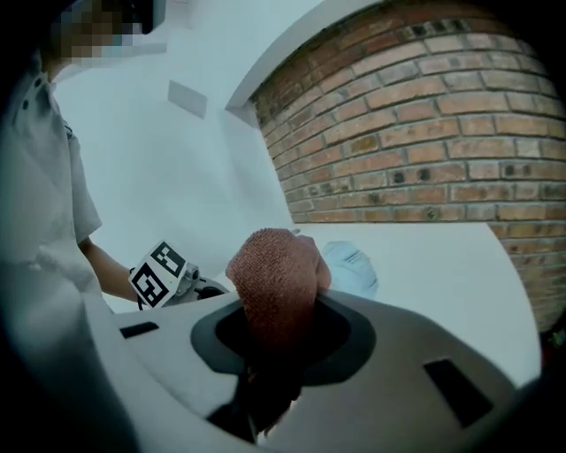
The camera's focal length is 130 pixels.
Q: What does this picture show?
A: A gripper camera's fisheye view shows a reddish-brown cloth held in the jaws above a white surface, with a brick wall behind and a person at the left.
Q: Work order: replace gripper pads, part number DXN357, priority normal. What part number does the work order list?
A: The work order lists part number DXN357.
Q: Tell which is farther away: the rust-brown cloth at (272, 278) or the spot at pixel (210, 105). Return JSON.
A: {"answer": "spot at pixel (210, 105)"}
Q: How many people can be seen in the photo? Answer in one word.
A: One
Q: In the actual world, the rust-brown cloth at (272, 278) is how far from the spot at pixel (185, 284)? Answer in millimetres. Return JSON.
A: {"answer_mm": 207}
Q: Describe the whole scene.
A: A gripper holds a reddish-brown, textured cloth in front of a white surface, where a pale blue item lies. A brick wall rises on the right and plain white walls are on the left. A person in a light short-sleeved top stands at the left, near a device bearing black-and-white square markers.
